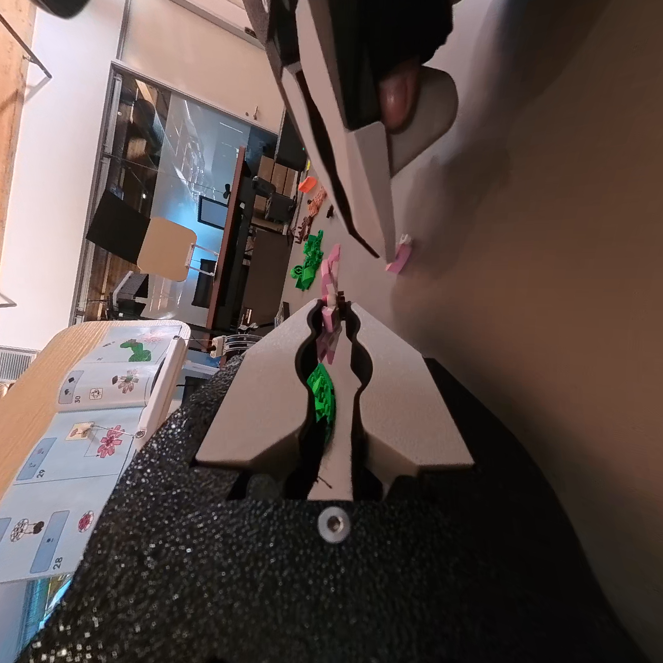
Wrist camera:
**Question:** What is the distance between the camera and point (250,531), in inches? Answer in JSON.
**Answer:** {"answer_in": 1.9}

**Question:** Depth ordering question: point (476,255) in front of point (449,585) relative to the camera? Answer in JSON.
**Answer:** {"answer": false}

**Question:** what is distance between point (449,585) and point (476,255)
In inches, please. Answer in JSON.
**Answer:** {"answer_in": 4.2}

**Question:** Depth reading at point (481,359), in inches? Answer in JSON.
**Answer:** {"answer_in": 4.0}

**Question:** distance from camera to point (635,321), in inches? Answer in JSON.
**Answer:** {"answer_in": 2.6}

